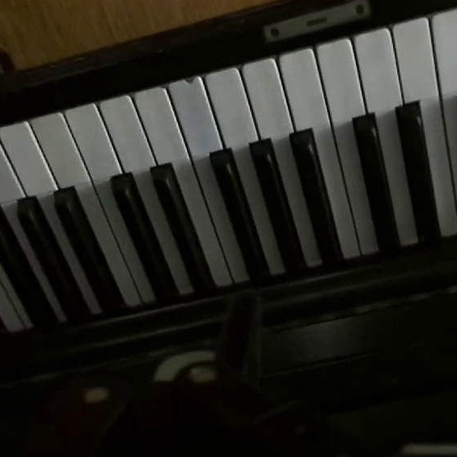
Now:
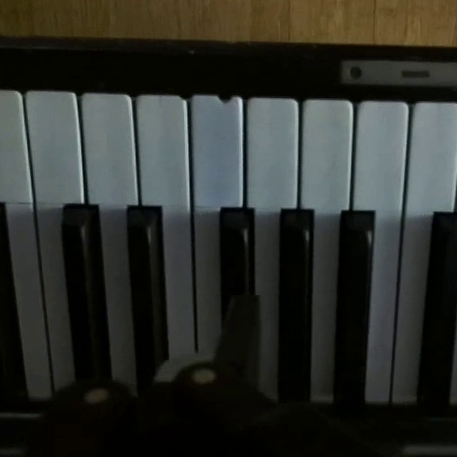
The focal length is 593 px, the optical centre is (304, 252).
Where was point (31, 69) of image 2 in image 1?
[61, 94]
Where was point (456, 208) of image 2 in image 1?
[367, 111]
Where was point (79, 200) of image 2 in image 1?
[119, 172]
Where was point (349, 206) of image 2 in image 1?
[293, 129]
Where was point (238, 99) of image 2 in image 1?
[198, 78]
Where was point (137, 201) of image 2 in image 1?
[155, 163]
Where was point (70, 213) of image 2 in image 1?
[116, 182]
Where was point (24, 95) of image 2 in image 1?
[63, 113]
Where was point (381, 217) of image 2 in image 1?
[317, 131]
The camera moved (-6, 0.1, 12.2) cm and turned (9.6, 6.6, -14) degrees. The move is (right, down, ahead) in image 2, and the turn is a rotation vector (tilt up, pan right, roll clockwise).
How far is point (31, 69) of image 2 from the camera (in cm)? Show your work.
In image 1: (61, 94)
Lens distortion: small
With the camera's turn undone = (61, 94) rotated by (-9.6, -6.6, 14) degrees = (24, 128)
Shift in y = 128 − 69 = 59 px
Pixels from centre = 128 − 252 = -124 px
Depth = (focal length × move down − pixels from centre × move ahead) / shift = (593 × 0.1 − (-124) × 12.2) / 59 = (59.3 − (-1512.8)) / 59 = 1572.1 / 59 = 26.6 cm
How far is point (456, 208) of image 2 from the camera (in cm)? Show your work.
In image 1: (367, 111)
Lens distortion: small
With the camera's turn undone = (367, 111) rotated by (-9.6, -6.6, 14) degrees = (318, 223)
Shift in x = 318 − 456 = -138 px
Pixels from centre = 318 − 304 = 14 px
Depth = (focal length × move right − pixels from centre × move ahead) / shift = (593 × (-6) − 14 × 12.2) / (-138) = (-3558 − 170.8) / (-138) = -3728.8 / (-138) = 27.0 cm
